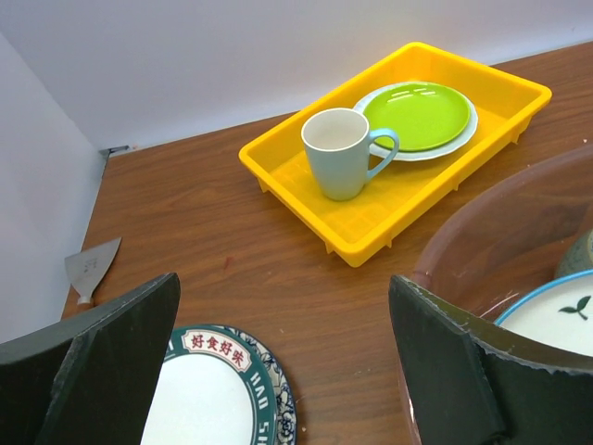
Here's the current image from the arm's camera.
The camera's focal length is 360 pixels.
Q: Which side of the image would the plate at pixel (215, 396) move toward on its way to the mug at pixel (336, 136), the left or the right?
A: right
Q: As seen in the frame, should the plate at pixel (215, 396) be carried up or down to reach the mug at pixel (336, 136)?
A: up
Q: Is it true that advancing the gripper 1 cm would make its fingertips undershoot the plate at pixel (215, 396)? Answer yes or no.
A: yes
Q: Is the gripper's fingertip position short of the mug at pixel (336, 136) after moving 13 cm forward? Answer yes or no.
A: yes
